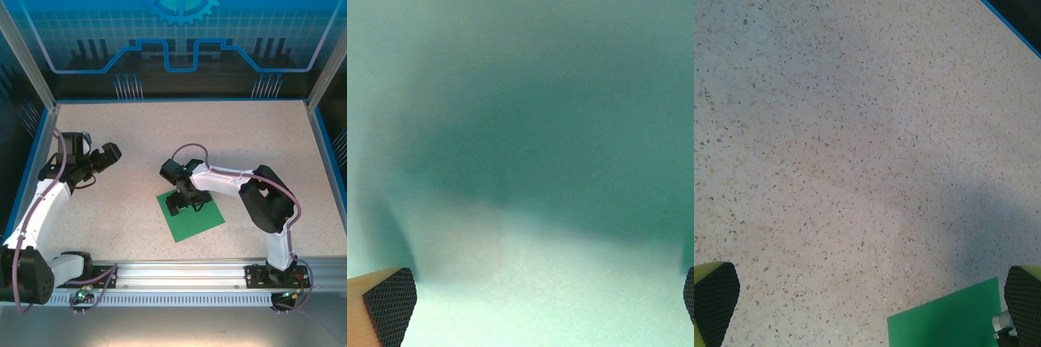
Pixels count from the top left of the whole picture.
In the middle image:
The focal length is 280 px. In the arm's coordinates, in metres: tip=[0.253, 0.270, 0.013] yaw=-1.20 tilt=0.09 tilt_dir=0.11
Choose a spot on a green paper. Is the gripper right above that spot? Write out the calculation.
Green paper: at (544, 144)
Spot straight below the gripper: (549, 269)
Error right in the image ~ -0.001 m
Error up in the image ~ 0.044 m
Image right, in the arm's axes = (cos(yaw), sin(yaw)) = (cos(-1.20), sin(-1.20)) = (0.362, -0.932)
Image up, in the arm's axes = (-sin(yaw), cos(yaw)) = (0.932, 0.362)
Move = error right * image right + error up * image up = -0.001 * (0.362, -0.932) + 0.044 * (0.932, 0.362) = (0.041, 0.017) m
New position = tip + move = (0.253, 0.270) + (0.041, 0.017) = (0.294, 0.287) m
Distance to move = sqrt(0.041**2 + 0.017**2) = 0.044 m
Lined up (within 0.02 m)? 0.044 >= 0.02, so no
